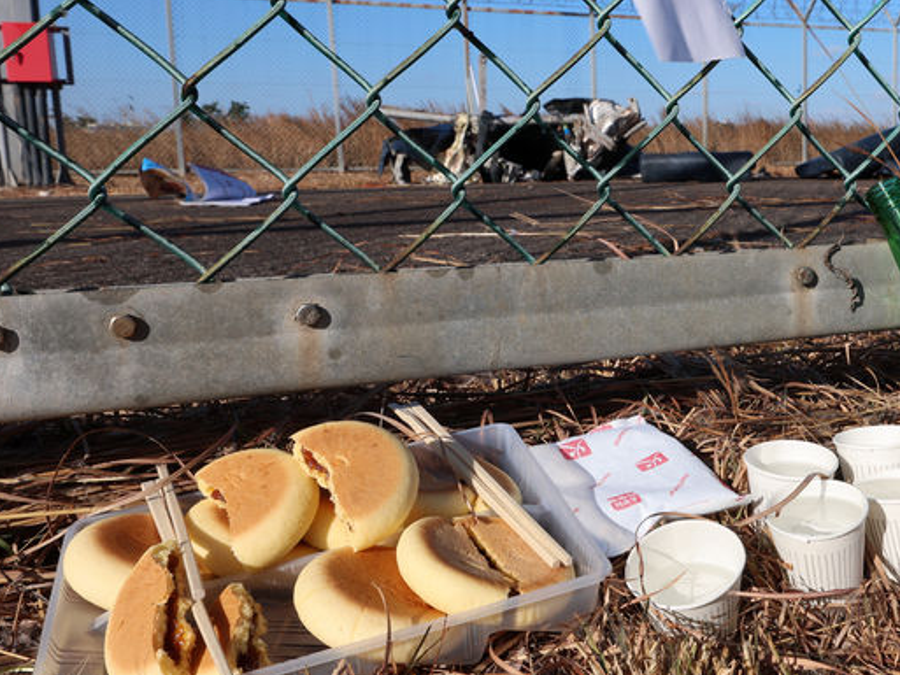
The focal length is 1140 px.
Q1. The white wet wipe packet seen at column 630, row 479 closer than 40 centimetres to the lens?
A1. No

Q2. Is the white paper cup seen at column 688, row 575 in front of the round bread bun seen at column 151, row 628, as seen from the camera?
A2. No

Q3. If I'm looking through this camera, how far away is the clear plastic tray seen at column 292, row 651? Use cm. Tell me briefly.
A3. Somewhere near 54 centimetres.

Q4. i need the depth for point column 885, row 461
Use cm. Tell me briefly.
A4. 66 centimetres or so.

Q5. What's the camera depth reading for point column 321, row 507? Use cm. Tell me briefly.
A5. Around 60 centimetres.

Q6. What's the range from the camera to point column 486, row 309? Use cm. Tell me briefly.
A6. 67 centimetres, roughly.

